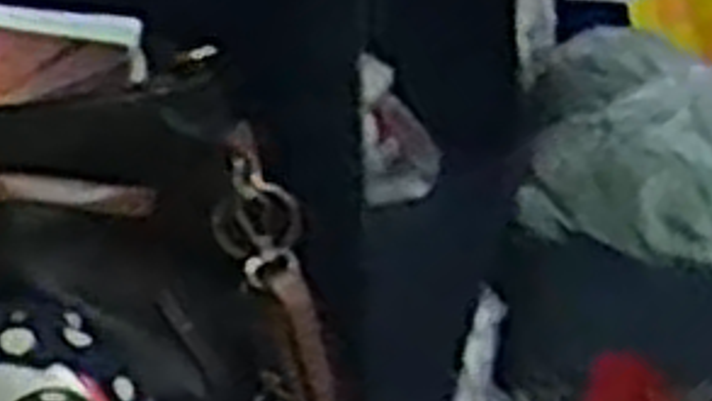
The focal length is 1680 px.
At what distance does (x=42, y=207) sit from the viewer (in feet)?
2.406

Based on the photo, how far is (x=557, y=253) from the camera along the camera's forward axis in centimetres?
174.8

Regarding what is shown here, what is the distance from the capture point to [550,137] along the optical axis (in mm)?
1767

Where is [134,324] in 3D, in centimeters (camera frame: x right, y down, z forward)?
(-9.8, 5.5, 75.6)

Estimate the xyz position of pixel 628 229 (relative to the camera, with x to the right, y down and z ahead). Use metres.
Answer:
(0.281, 0.030, 1.724)

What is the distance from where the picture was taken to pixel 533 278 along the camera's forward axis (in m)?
1.752

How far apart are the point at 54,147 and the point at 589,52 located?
1181 mm

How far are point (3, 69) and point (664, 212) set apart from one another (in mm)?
1052

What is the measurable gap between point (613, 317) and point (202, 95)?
3.672ft

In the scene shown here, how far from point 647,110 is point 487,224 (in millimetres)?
223

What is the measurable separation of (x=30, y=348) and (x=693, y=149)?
1157mm

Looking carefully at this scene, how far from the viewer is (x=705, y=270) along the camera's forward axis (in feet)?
5.656

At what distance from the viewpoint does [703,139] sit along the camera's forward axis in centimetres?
174.9

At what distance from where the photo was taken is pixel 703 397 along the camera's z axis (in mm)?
1599

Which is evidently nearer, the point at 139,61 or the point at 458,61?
the point at 139,61

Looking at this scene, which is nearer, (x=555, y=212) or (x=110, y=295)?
(x=110, y=295)

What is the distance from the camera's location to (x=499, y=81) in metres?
1.778

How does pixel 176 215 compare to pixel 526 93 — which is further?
pixel 526 93

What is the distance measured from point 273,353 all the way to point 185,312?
0.049 m

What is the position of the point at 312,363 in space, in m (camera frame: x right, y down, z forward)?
(-0.020, 0.076, 0.790)

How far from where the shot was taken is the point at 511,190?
1.749 m
